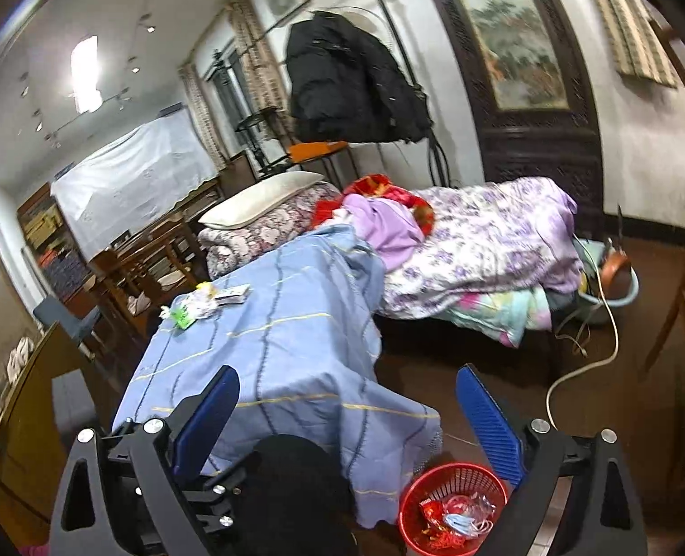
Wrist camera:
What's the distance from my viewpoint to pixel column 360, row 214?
Somewhere near 87.3 cm.
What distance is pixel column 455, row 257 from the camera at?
Its depth is about 66.1 cm.
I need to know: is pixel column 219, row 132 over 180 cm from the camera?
yes
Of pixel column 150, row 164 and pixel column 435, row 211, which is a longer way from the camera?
Pixel column 150, row 164, I'd say.
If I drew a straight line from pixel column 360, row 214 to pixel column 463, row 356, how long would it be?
I'd say 57.3 cm.
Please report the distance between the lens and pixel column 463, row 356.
I'd estimate 83.8 cm.
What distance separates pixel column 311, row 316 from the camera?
43.8 cm from the camera.
